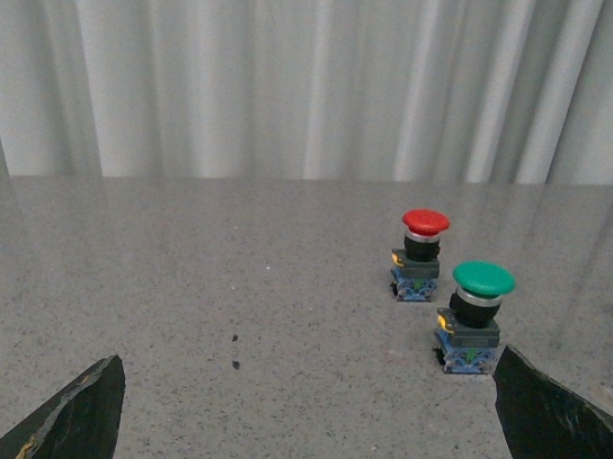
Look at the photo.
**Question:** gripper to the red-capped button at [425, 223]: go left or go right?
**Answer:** Right

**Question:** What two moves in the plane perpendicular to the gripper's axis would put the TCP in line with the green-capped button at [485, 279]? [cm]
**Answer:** 13.8 cm right, then 8.2 cm down

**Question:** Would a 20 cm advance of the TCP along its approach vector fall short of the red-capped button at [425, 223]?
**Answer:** Yes

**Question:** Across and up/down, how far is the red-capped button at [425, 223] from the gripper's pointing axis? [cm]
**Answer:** 12.8 cm right, then 8.2 cm down

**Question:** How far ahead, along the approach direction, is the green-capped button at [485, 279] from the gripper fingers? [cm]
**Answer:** About 17.4 cm

